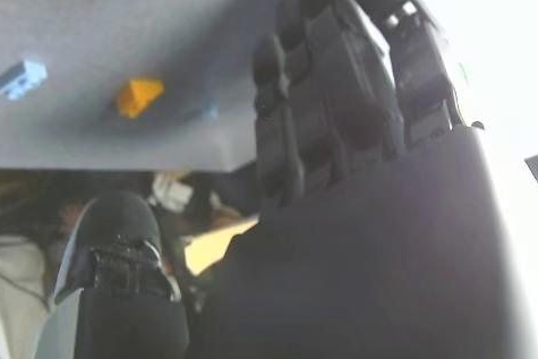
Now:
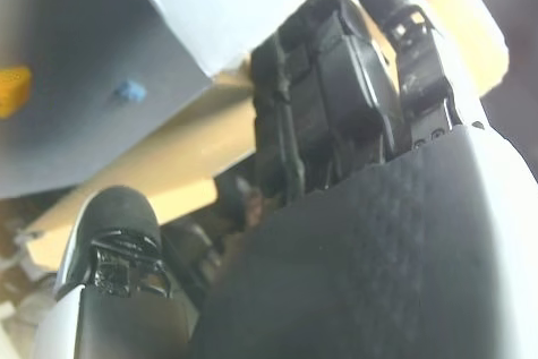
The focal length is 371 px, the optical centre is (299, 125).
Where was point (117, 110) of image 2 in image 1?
[188, 122]
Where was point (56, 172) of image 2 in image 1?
[113, 157]
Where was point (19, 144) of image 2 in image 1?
[110, 132]
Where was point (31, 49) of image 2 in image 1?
[173, 71]
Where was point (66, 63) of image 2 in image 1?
[185, 85]
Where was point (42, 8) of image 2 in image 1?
[201, 48]
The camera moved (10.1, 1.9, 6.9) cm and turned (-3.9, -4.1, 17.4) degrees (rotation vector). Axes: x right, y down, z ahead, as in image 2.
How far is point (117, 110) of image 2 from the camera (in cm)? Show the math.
Same point in image 1: (188, 122)
Lens distortion: small
Without the rotation = (188, 122) rotated by (3.9, 4.1, -17.4) degrees = (216, 126)
Parallax in x = 216 - 117 = 99 px
Pixels from centre = 216 - 299 = -83 px
Depth = (focal length × move right - pixels from centre × move ahead) / parallax = (371 × 10.1 - (-83) × 6.9) / 99 = (3747.1 - (-572.7)) / 99 = 4319.8 / 99 = 43.6 cm
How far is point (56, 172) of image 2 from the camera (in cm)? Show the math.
Same point in image 1: (113, 157)
Lens distortion: small
Without the rotation = (113, 157) rotated by (3.9, 4.1, -17.4) degrees = (160, 180)
Parallax in x = 160 - 56 = 104 px
Pixels from centre = 160 - 299 = -139 px
Depth = (focal length × move right - pixels from centre × move ahead) / parallax = (371 × 10.1 - (-139) × 6.9) / 104 = (3747.1 - (-959.1)) / 104 = 4706.2 / 104 = 45.3 cm
